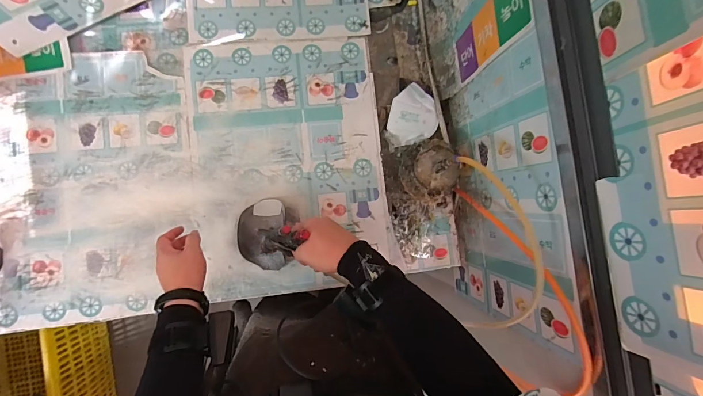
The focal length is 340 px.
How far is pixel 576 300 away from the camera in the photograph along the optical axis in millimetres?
442

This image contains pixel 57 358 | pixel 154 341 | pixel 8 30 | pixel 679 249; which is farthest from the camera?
pixel 57 358

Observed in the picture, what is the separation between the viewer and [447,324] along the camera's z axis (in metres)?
0.433

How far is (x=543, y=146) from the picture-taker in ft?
1.526

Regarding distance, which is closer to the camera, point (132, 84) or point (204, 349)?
point (204, 349)

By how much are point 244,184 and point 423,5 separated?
56.0 cm

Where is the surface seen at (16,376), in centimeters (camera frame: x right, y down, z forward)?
(-130.7, 69.8, 131.3)

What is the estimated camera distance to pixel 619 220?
1.200 feet

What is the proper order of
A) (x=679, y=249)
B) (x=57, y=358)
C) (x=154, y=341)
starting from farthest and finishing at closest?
(x=57, y=358) > (x=154, y=341) > (x=679, y=249)

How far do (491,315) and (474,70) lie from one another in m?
0.472

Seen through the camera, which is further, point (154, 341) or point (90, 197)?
point (90, 197)

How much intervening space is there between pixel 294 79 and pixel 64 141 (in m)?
0.480

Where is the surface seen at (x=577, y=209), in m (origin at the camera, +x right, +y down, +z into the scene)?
(0.283, 0.014, 0.422)

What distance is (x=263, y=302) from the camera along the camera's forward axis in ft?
2.396

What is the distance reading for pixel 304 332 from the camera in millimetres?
471

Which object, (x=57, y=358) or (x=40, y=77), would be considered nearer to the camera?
(x=40, y=77)

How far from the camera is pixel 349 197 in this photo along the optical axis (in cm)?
72.0

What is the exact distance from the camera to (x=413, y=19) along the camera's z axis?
76.7 cm

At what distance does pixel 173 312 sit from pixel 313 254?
0.205 meters

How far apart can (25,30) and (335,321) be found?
2.588ft

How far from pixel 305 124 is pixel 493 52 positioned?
1.250 ft

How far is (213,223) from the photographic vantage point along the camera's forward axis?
68.9 cm

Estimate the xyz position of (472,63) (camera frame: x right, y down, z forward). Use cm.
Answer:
(22.6, -25.1, 62.8)
